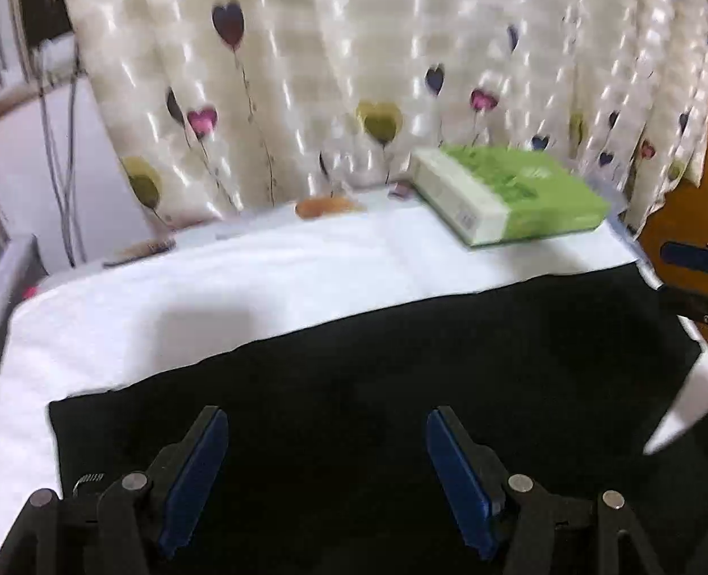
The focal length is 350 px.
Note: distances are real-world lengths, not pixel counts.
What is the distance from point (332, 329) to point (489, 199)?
0.201 meters

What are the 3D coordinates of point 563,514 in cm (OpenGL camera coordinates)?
(5.3, -5.2, -6.0)

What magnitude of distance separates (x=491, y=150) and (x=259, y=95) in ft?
0.965

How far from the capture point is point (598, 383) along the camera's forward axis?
0.217 metres

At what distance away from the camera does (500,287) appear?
0.933 ft

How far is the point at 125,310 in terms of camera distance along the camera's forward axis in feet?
0.817

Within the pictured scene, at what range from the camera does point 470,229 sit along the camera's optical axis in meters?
0.318

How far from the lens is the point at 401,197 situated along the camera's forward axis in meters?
0.395

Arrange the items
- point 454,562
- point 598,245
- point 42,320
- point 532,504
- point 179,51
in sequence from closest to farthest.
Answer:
point 532,504 → point 454,562 → point 42,320 → point 179,51 → point 598,245

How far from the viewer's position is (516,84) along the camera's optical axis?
468 millimetres

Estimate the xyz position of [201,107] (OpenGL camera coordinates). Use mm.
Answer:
(-185, 234, -370)

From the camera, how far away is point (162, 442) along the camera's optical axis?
0.163 meters

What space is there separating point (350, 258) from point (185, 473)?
250 millimetres

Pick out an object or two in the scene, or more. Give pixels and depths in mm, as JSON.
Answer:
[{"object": "white-covered bench", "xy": [218, 282], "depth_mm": 277}, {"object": "black pants", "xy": [388, 384], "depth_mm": 211}]

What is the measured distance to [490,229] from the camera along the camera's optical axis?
0.314 metres

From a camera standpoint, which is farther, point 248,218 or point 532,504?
point 248,218

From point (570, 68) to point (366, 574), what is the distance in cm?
76.2

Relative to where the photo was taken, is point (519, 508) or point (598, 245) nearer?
point (519, 508)
